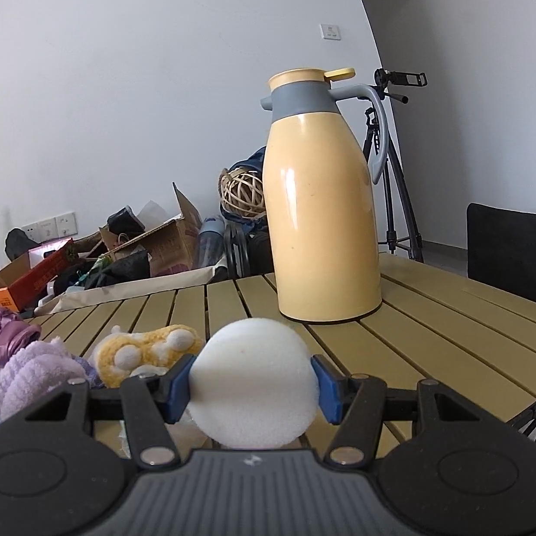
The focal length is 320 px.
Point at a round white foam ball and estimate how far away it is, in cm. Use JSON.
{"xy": [253, 384], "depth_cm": 11.8}
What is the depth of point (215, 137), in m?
1.128
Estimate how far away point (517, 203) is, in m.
1.537
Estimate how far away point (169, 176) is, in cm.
113.3
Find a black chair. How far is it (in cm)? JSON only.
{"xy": [526, 259], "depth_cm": 43.8}
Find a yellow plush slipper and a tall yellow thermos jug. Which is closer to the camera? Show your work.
Yellow plush slipper: at (145, 356), depth ≈ 26.4 cm
Tall yellow thermos jug: at (323, 216), depth ≈ 34.8 cm
Compare the depths: 26.4 < 34.8
Closer to the camera: yellow plush slipper
